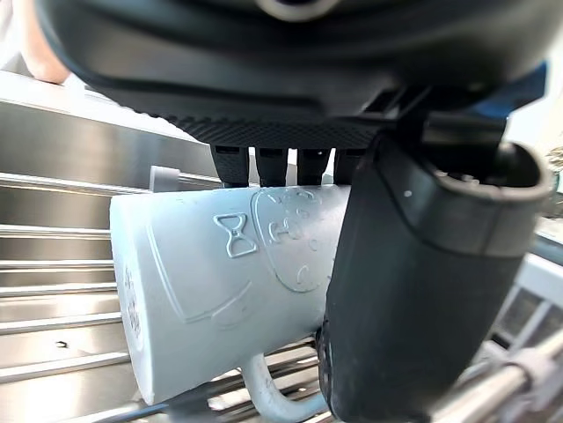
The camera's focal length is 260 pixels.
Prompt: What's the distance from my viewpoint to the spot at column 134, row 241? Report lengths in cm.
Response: 7.3 centimetres

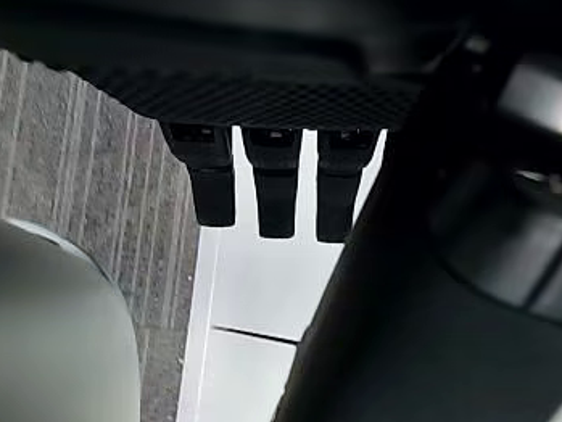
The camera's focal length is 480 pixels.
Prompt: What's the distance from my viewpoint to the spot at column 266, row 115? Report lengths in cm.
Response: 8.2 centimetres

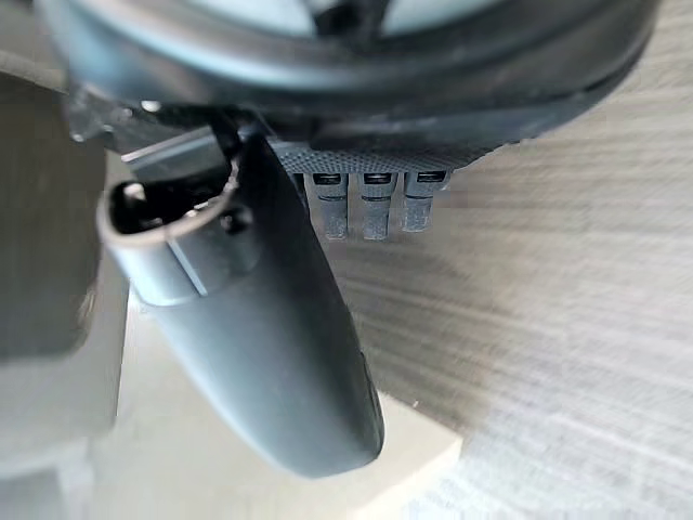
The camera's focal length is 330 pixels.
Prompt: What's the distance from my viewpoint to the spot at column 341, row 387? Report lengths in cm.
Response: 7.8 centimetres

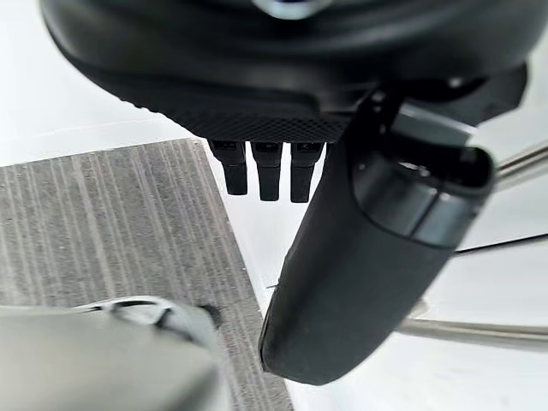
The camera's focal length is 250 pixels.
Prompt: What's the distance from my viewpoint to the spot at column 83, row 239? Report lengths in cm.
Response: 56.2 centimetres

